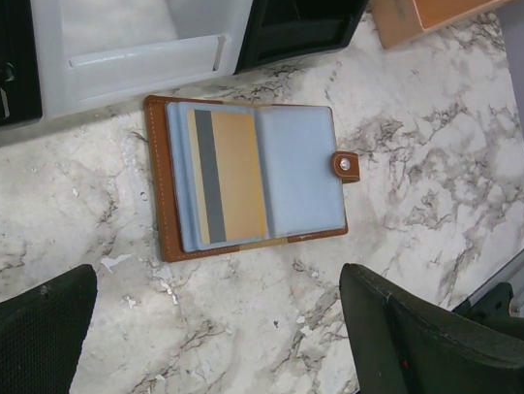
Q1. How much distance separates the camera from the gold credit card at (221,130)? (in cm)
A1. 27.8 cm

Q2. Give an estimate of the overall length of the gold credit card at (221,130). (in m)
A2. 0.086 m

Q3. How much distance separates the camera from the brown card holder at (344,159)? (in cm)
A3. 31.9 cm

